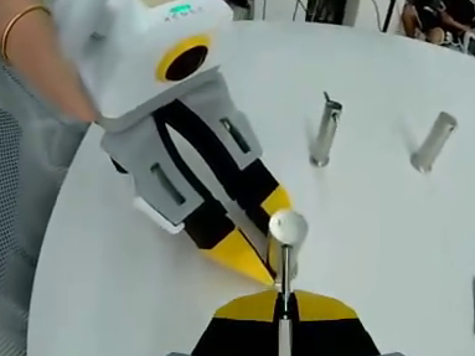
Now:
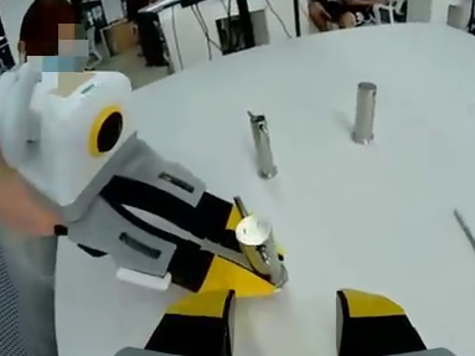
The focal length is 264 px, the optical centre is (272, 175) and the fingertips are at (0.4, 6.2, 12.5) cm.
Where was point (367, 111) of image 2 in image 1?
[436, 142]
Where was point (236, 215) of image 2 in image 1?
[277, 197]
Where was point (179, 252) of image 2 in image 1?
[203, 208]
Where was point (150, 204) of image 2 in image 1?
[199, 144]
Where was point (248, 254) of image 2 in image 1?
[271, 246]
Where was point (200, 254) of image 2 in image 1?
[222, 220]
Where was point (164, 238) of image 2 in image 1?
[195, 187]
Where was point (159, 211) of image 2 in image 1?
[204, 155]
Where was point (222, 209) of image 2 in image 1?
[267, 184]
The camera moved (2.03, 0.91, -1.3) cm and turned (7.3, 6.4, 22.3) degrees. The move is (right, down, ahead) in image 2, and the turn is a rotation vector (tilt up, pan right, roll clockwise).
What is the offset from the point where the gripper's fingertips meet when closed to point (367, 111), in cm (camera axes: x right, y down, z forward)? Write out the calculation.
In image 1: (436, 142)
Lens distortion: too large to triangulate
Depth by eye ~ 24.7 cm
Right of the camera ~ 9.5 cm
Down from the camera ~ -6.4 cm
From the fingertips = (right, down, depth) - fingertips = (9.5, -6.4, 24.7) - (0.4, 6.2, 12.5) = (9.1, -12.6, 12.2) cm
Is that point where the fingertips would close? no
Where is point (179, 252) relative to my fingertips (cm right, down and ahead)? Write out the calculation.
In image 1: (203, 208)
Lens distortion: too large to triangulate
Depth by eye ~ 13.9 cm
Right of the camera ~ -5.3 cm
Down from the camera ~ 4.4 cm
From the fingertips = (right, down, depth) - fingertips = (-5.3, 4.4, 13.9) - (0.4, 6.2, 12.5) = (-5.7, -1.8, 1.4) cm
Is that point where the fingertips would close? no
